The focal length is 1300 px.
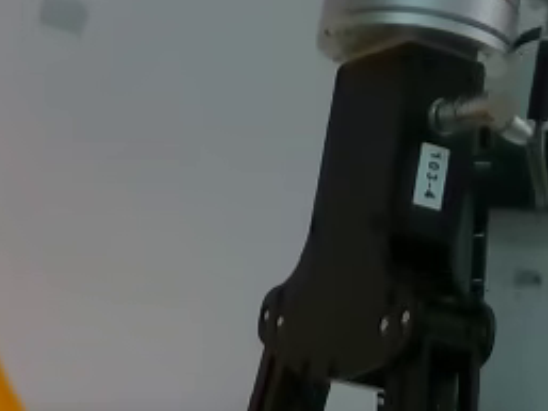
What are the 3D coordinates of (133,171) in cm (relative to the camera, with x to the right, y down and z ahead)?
(-8.6, -2.1, 79.5)

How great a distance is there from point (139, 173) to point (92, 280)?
0.073 meters

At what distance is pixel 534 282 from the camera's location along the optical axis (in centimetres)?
246.5

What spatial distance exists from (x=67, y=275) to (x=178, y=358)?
0.284 ft

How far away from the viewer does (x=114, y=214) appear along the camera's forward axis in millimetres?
798

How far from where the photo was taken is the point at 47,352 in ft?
2.652

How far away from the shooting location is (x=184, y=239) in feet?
2.612

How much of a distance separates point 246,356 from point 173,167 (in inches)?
4.93

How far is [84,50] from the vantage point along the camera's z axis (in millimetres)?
793

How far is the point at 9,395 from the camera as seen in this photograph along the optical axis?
513 mm

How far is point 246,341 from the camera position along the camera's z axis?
797mm

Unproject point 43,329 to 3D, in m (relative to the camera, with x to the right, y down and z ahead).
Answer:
(-0.145, 0.078, 0.807)

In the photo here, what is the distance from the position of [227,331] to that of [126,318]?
0.063 m

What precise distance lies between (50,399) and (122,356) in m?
0.055

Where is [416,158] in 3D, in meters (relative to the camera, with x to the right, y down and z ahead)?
(0.044, -0.014, 0.405)

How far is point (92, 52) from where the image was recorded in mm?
793

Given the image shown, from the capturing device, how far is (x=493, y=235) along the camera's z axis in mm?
2462
